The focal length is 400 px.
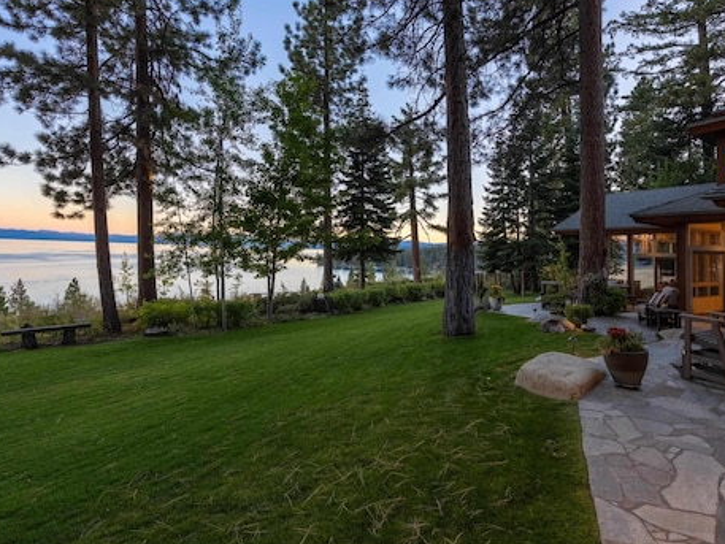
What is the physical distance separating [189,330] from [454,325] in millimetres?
7271

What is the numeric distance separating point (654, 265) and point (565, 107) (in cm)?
619

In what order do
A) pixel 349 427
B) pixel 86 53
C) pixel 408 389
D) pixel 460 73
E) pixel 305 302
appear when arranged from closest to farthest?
pixel 349 427 → pixel 408 389 → pixel 460 73 → pixel 86 53 → pixel 305 302

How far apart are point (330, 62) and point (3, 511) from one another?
51.9 feet

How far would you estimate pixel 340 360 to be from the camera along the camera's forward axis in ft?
20.0

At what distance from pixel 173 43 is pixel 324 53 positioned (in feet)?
21.1

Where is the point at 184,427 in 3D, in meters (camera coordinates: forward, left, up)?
(4.04, 1.61, -1.45)

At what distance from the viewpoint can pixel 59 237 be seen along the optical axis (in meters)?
22.0

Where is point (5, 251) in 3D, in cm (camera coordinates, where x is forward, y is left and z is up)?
(2050, 1585, 96)

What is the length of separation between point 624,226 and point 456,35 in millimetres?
8205

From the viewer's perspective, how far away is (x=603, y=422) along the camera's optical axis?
10.3 feet

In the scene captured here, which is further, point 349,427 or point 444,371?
point 444,371

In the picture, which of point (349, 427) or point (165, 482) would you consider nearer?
point (165, 482)

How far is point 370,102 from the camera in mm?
16720

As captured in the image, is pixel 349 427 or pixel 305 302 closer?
pixel 349 427

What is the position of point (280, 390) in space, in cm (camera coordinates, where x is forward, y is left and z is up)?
(489, 92, -138)

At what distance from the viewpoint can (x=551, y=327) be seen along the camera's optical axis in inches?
272

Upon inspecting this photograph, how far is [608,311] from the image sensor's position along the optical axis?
8173 millimetres

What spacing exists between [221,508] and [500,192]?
1999 centimetres

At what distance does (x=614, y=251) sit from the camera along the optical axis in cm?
1926

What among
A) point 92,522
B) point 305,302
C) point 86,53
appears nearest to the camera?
point 92,522

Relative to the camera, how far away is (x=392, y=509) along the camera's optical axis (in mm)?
2316

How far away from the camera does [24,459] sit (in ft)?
12.1
